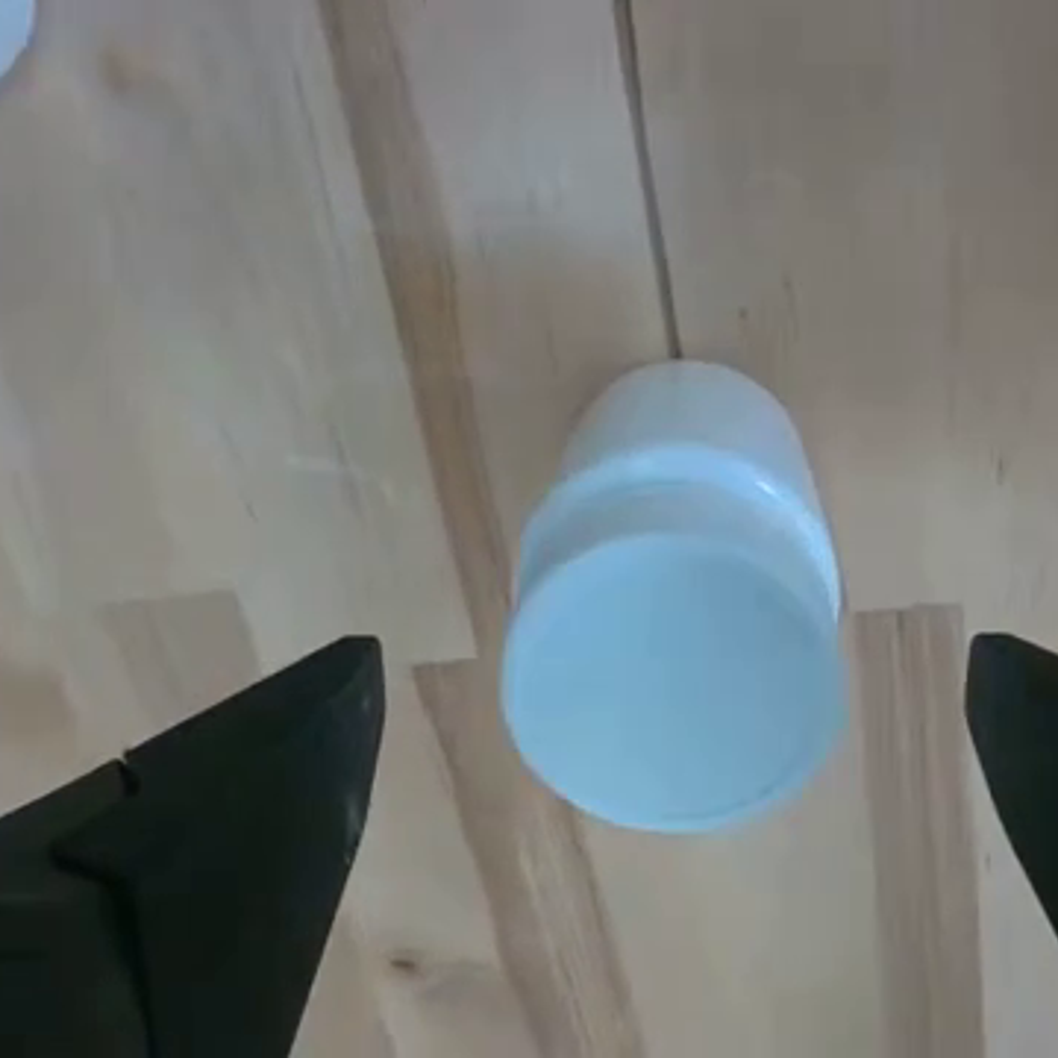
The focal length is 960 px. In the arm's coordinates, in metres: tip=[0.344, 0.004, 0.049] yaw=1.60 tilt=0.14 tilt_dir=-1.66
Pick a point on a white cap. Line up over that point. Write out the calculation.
White cap: at (668, 601)
Going straight down, the gripper lands at: (702, 685)
Error right in the picture ≈ -0.003 m
Error up in the picture ≈ 0.015 m
Picture right, in the arm's axes = (cos(yaw), sin(yaw)) = (cos(1.60), sin(1.60)) = (-0.029, 1.000)
Picture up, in the arm's axes = (-sin(yaw), cos(yaw)) = (-1.000, -0.029)
Move = error right * picture right + error up * picture up = -0.003 * (-0.029, 1.000) + 0.015 * (-1.000, -0.029) = (-0.015, -0.003) m
New position = tip + move = (0.344, 0.004) + (-0.015, -0.003) = (0.329, 0.001) m
Length of the move = sqrt((-0.015)^2 + (-0.003)^2) = 0.015 m
Lined up already (within 0.02 m)? 0.015 < 0.02, so yes
